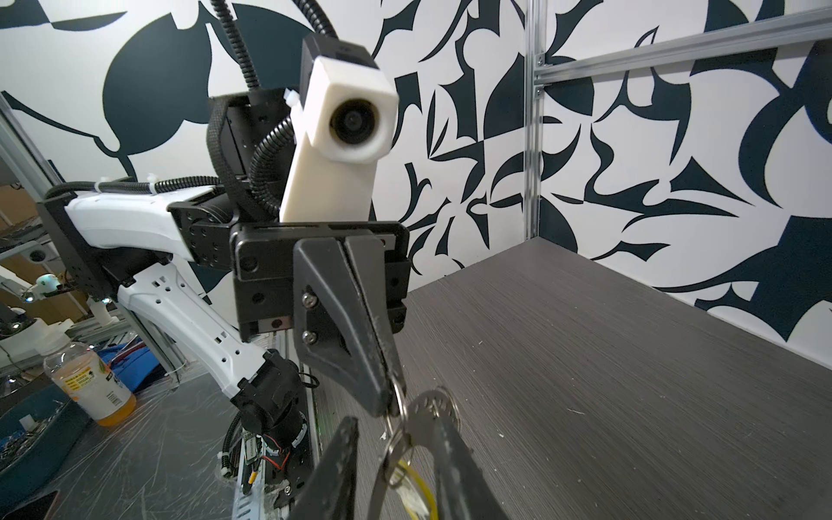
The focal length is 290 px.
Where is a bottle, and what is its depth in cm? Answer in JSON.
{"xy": [76, 369], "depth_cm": 53.8}
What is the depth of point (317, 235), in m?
0.149
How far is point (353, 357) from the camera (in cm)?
11.7
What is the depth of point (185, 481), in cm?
46.1
